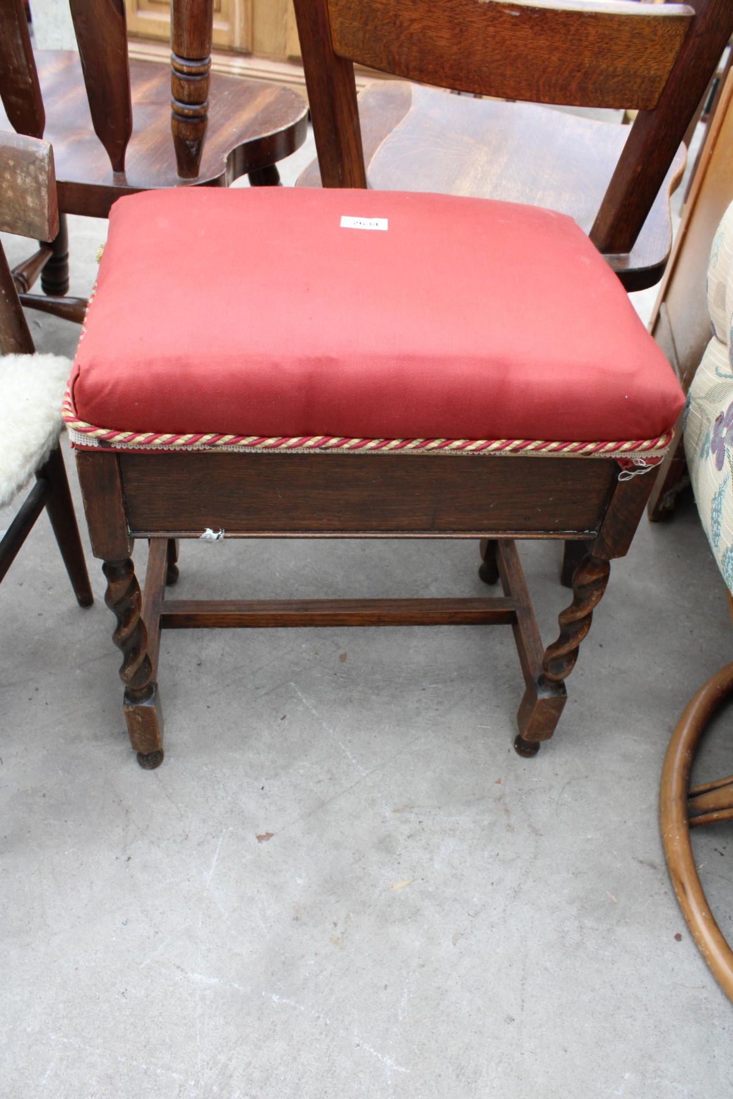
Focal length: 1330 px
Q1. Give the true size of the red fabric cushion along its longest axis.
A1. roughly 0.53 metres

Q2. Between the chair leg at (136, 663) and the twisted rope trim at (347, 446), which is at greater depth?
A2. the chair leg

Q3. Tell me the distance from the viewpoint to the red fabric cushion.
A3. roughly 1.25 metres

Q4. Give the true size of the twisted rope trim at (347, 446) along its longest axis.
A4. roughly 0.56 metres

